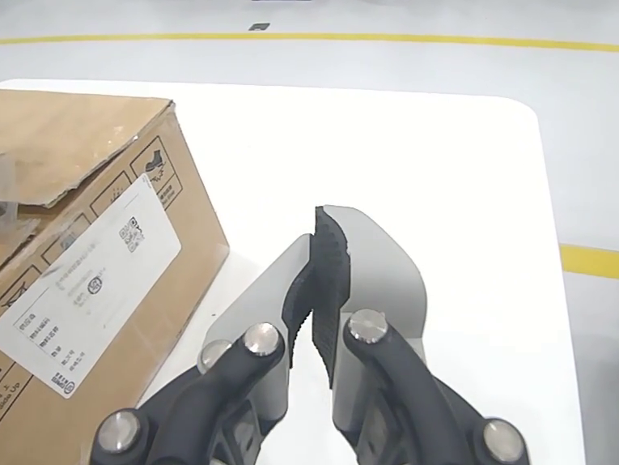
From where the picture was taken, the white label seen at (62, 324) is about 21 centimeters away.
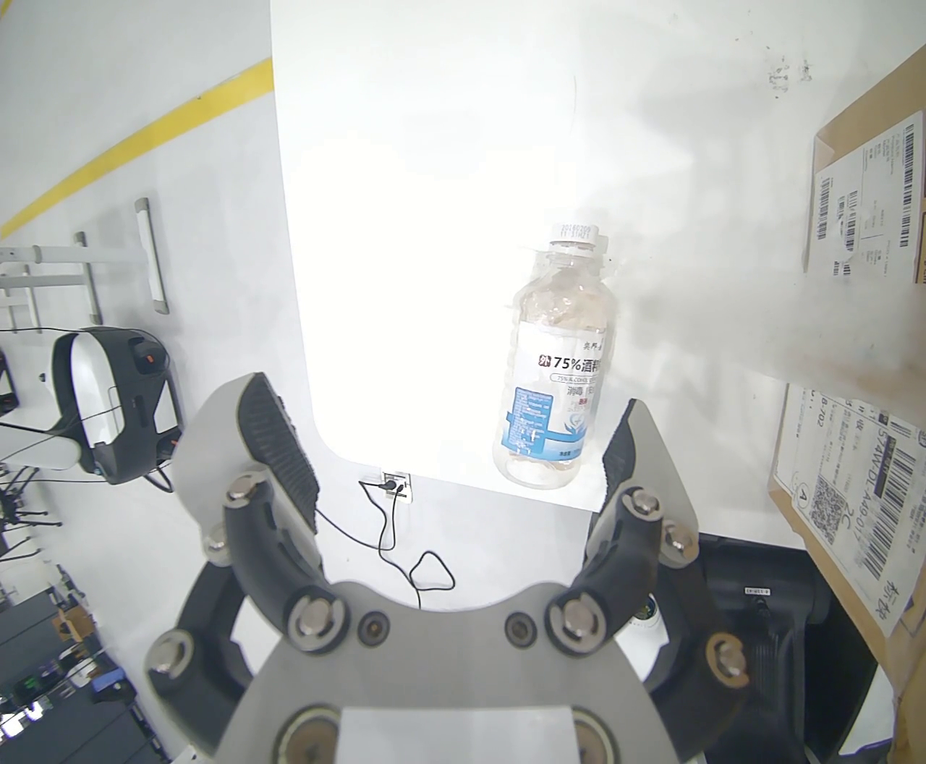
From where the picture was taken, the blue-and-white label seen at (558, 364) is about 22 centimeters away.
